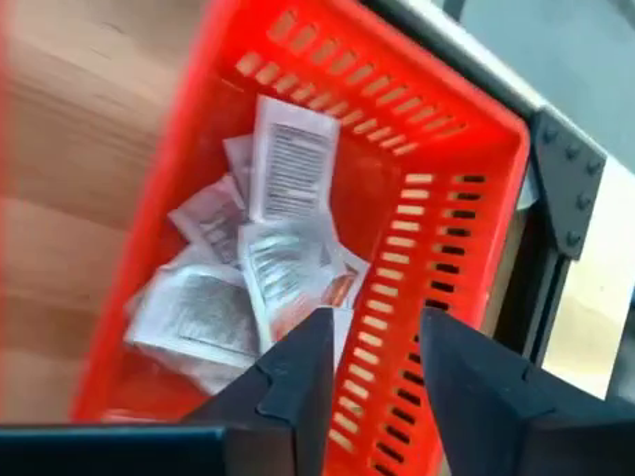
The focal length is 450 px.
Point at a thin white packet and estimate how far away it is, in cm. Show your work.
Position in the image: (208, 218)
Opposite edges: (197, 193), (236, 243)
Apparent size = √((236 - 197)² + (243 - 193)²) = 63 px
Physical size ≈ 2.2 cm
Distance = focal length × physical size / apparent size = 450 × 2.2 / 63 = 15.7 cm
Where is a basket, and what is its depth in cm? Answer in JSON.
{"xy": [309, 52], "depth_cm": 13.5}
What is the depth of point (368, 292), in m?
0.19
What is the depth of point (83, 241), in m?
0.14
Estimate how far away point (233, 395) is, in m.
0.06
